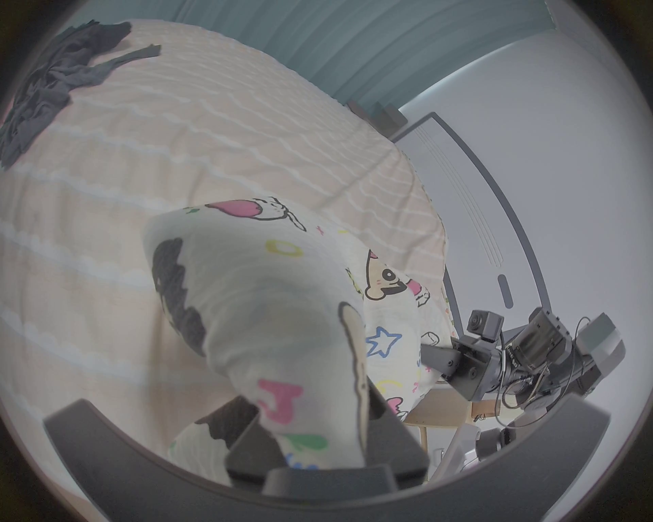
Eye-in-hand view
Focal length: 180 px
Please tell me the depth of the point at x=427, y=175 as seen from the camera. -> 92.5 cm
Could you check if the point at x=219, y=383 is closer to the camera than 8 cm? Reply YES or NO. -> NO
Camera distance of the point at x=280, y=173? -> 27.6 cm
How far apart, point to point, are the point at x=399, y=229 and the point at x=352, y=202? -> 20.9 cm
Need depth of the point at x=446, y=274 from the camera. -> 79.1 cm
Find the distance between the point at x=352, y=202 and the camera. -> 39.0 cm
